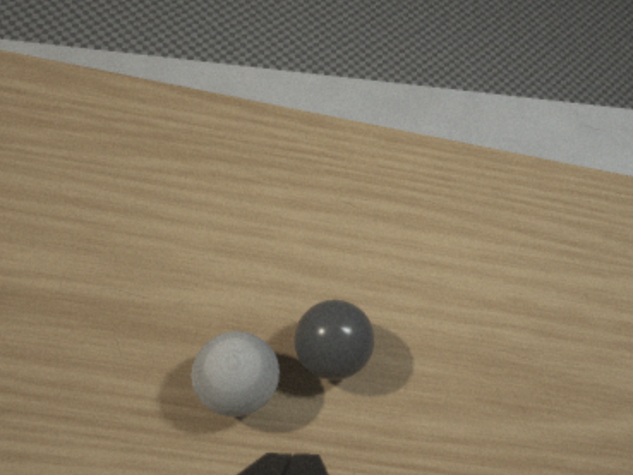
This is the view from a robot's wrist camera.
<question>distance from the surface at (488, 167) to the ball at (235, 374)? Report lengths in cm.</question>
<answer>22.8 cm</answer>
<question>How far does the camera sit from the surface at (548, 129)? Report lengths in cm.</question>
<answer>38.6 cm</answer>
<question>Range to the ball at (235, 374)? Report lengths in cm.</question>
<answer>24.4 cm</answer>
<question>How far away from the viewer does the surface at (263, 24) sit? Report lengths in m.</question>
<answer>1.535 m</answer>
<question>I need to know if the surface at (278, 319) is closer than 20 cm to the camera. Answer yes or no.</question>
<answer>No</answer>
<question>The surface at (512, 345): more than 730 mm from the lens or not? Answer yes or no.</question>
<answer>No</answer>
